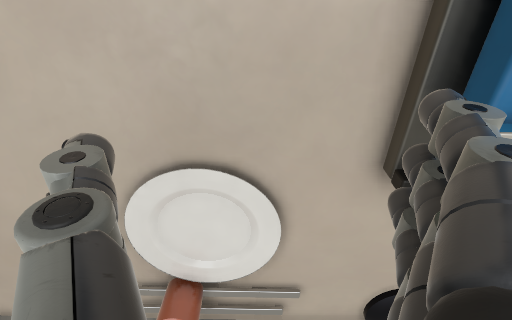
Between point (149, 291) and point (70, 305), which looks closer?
point (70, 305)

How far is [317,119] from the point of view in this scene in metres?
0.38

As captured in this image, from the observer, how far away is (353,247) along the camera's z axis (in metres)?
0.51

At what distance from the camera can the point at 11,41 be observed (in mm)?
334

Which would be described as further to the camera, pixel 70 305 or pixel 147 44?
pixel 147 44

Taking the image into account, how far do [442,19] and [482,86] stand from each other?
0.262ft

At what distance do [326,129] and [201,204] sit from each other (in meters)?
0.23

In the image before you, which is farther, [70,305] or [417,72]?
[417,72]

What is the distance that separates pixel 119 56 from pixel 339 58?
266 mm

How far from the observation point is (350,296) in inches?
23.16

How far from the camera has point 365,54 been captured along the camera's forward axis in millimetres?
340

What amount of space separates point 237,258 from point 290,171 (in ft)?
0.67

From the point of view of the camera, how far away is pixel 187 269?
0.53 metres

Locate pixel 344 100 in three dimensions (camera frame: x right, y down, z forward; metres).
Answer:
(0.115, -0.078, 0.370)

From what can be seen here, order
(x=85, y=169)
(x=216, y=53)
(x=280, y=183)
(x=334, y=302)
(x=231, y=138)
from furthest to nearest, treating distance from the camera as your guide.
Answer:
(x=334, y=302), (x=280, y=183), (x=231, y=138), (x=216, y=53), (x=85, y=169)

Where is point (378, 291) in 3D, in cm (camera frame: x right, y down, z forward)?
(25.0, 26.9, 57.9)

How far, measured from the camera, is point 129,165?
423 mm

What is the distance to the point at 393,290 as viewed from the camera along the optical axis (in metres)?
0.57

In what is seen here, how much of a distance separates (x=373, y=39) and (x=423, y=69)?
0.215ft

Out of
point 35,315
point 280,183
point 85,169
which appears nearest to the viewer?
point 35,315

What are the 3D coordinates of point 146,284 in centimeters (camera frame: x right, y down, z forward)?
(-22.0, 25.0, 57.0)

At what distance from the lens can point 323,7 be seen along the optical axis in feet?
1.03

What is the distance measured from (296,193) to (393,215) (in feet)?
0.94
